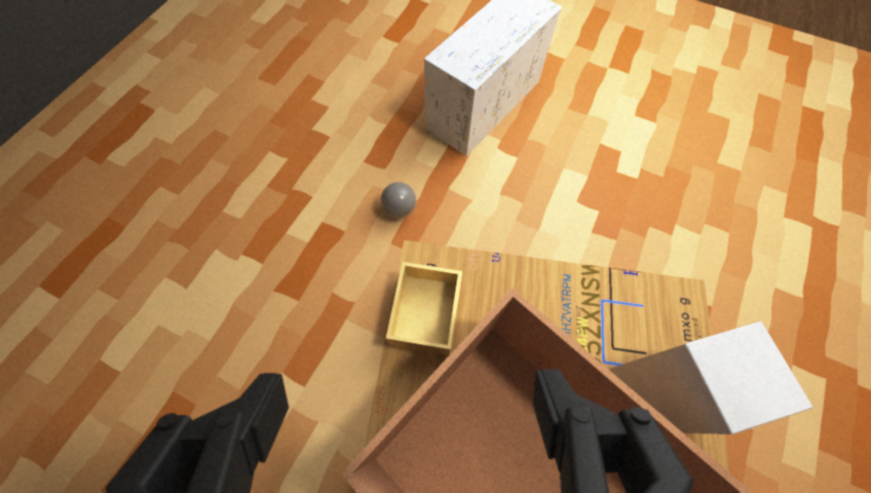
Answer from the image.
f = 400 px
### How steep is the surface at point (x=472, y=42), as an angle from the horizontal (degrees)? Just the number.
0

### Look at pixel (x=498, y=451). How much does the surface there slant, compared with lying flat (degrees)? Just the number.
0

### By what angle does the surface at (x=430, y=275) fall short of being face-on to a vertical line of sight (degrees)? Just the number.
88

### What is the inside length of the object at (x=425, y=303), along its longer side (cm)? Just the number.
7.5

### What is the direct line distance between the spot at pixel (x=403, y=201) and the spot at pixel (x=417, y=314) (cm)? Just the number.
12.8

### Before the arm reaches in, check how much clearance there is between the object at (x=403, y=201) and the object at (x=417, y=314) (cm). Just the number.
6.4

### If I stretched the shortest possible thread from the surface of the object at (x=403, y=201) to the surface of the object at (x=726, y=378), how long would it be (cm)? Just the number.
27.3

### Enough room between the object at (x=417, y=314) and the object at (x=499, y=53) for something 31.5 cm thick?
Nope

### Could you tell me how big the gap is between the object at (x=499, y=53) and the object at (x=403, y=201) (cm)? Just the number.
9.3

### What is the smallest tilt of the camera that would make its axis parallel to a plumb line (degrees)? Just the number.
24

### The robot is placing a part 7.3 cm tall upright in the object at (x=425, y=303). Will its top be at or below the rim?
Nope

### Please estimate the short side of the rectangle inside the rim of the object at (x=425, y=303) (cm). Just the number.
5.7

